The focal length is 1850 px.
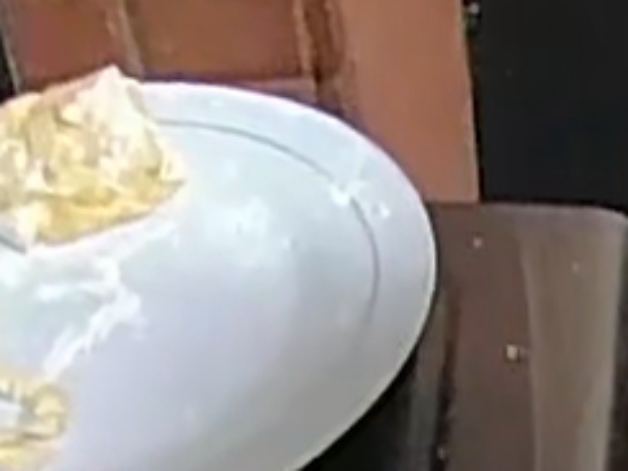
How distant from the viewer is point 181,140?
29.39 inches

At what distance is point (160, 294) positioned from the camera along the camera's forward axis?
0.692 metres

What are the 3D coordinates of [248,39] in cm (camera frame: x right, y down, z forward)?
(-3.6, -10.7, 101.1)

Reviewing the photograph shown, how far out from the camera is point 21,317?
2.267ft

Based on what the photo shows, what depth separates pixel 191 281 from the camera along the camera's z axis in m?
0.699

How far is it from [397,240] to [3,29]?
40.6 centimetres

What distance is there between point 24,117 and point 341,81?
1.005 ft

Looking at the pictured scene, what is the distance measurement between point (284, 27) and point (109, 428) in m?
0.414

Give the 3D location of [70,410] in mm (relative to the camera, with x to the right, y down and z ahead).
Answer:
(-85, 61, 647)

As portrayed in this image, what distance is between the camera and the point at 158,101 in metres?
0.757

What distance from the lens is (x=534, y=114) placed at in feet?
4.873

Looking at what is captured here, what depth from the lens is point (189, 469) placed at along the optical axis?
614mm

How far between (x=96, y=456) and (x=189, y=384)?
0.041 m

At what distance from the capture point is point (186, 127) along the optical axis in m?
0.750

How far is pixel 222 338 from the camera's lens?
66.0 centimetres

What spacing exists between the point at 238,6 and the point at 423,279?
36.3cm

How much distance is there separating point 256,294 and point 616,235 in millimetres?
166

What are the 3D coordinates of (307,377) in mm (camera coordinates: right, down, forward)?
(-2, 48, 631)
